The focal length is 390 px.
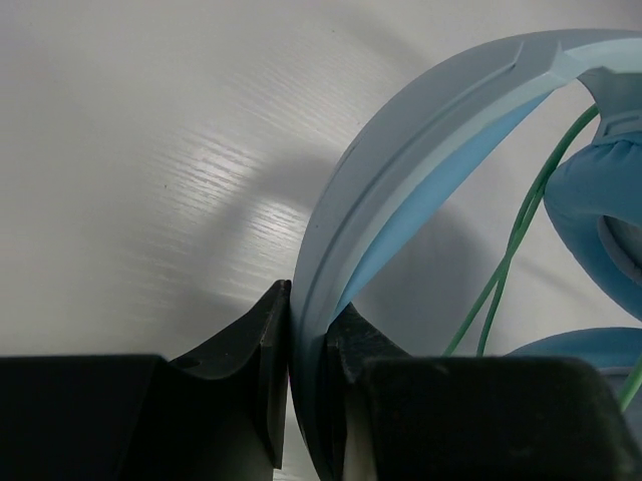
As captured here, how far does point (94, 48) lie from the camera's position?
0.496 ft

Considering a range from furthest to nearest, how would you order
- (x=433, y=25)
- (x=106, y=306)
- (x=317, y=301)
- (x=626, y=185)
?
1. (x=433, y=25)
2. (x=106, y=306)
3. (x=626, y=185)
4. (x=317, y=301)

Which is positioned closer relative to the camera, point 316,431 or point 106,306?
point 316,431

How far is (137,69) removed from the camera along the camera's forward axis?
159 millimetres

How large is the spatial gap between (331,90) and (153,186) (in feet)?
0.343

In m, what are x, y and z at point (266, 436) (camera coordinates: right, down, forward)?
(-0.012, 0.038, 0.078)

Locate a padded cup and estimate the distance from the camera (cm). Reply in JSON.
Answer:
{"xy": [602, 201], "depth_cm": 13.7}

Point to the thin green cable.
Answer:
(510,251)

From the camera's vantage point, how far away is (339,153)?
206 millimetres

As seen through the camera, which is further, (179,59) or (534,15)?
(534,15)

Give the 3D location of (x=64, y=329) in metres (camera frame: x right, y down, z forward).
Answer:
(-0.094, 0.030, 0.141)

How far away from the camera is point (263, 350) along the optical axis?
3.21 inches

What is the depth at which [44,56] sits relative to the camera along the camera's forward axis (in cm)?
14.3

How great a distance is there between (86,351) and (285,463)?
0.100 m

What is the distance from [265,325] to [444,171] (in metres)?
0.057

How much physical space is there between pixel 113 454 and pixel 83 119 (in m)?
0.154

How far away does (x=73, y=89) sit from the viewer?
0.482 feet

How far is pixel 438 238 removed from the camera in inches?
9.42

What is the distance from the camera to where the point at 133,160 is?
0.156 metres

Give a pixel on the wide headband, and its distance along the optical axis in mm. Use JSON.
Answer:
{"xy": [421, 130], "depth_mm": 92}
